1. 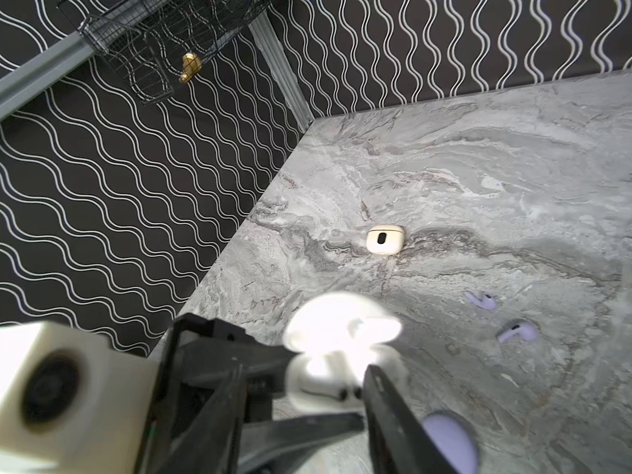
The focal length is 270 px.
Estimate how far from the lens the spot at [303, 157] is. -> Approximately 66.9 centimetres
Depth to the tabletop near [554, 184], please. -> Approximately 35.2 centimetres
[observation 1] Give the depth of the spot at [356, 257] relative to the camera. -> Approximately 41.9 centimetres
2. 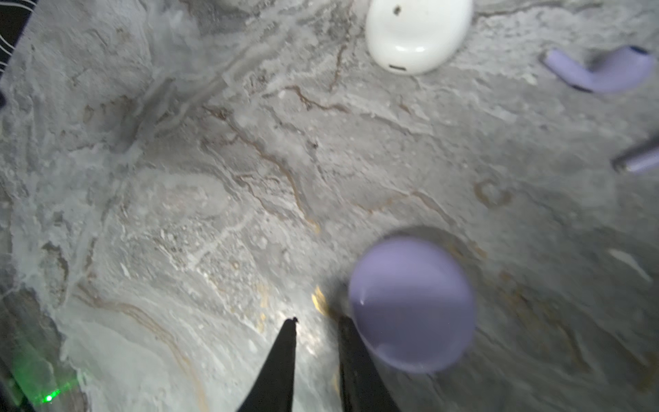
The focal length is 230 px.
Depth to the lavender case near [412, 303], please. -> Approximately 8.7 centimetres
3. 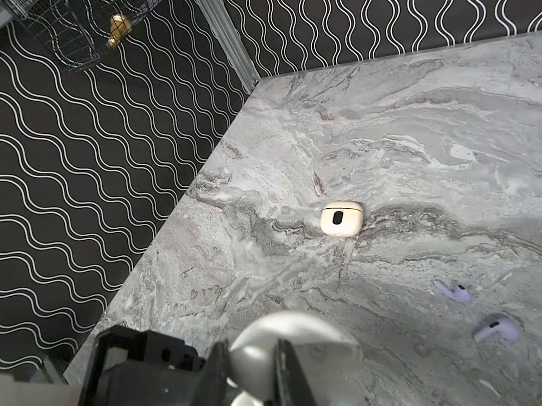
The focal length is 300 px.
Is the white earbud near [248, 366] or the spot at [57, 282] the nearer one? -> The white earbud near [248, 366]
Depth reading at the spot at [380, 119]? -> Approximately 49.0 centimetres
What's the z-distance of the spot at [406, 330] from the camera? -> Approximately 30.7 centimetres
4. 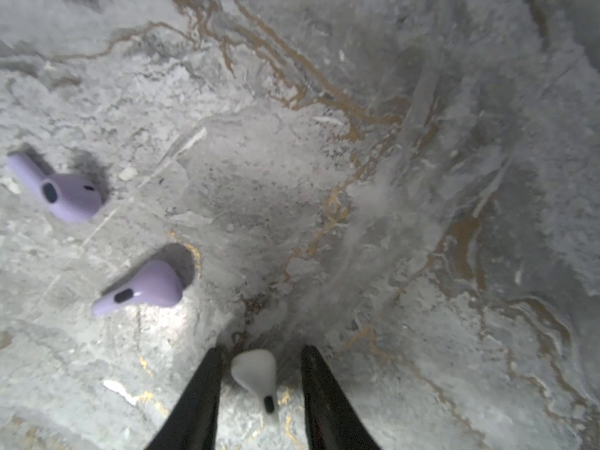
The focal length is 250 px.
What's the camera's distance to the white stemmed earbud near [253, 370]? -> Approximately 8.9 centimetres
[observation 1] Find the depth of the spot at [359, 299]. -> Approximately 10.9 centimetres
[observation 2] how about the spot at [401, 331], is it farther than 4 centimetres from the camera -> Yes
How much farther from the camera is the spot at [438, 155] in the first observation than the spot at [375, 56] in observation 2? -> 35.0 centimetres
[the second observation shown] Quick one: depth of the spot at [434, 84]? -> Approximately 11.9 centimetres
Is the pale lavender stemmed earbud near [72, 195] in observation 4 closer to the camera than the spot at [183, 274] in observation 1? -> Yes
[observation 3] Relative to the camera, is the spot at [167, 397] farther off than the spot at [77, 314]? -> No
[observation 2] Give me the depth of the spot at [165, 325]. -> Approximately 14.3 centimetres
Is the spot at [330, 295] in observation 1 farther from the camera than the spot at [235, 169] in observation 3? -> No
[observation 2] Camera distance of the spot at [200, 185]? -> Approximately 15.2 centimetres
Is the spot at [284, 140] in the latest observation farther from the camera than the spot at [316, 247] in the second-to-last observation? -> No
